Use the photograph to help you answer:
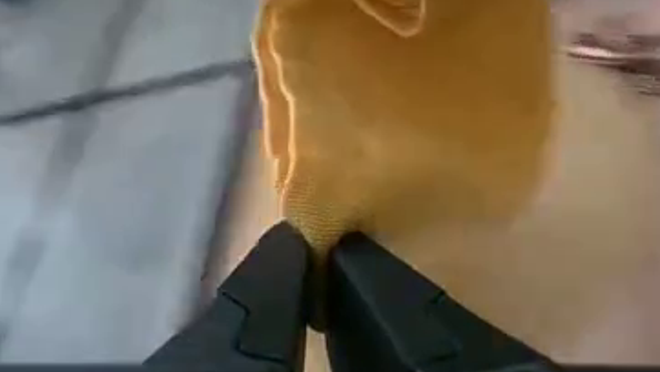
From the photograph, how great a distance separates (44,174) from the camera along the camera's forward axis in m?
2.270

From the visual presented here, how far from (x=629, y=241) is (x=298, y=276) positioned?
17.99 inches

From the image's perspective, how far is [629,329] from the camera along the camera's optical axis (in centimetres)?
44.8

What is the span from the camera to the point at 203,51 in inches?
87.70

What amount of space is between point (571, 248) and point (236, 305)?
465 millimetres

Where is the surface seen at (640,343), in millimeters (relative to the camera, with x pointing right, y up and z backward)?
(212, -108, -440)

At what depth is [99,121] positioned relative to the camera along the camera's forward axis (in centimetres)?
229.1

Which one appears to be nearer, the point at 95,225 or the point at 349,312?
the point at 349,312

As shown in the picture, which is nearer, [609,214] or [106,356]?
[609,214]

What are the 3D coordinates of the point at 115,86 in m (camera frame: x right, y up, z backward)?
(-0.896, 0.414, -2.366)

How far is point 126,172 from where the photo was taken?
2072mm

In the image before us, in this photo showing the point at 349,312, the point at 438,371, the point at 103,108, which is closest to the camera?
the point at 438,371

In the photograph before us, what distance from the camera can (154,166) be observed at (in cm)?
203.3

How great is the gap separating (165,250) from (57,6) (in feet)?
6.199

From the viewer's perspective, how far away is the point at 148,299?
1.753m

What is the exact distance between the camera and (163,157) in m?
2.033

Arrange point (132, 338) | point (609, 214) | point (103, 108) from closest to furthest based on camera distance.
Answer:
point (609, 214)
point (132, 338)
point (103, 108)

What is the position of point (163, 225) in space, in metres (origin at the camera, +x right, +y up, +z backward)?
(-0.543, -0.127, -1.881)

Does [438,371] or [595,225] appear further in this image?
[595,225]

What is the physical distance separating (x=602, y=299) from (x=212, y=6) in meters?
2.173

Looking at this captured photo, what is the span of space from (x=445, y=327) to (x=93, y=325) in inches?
75.50

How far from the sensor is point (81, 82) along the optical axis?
8.174ft

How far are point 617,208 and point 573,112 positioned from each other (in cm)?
9.9
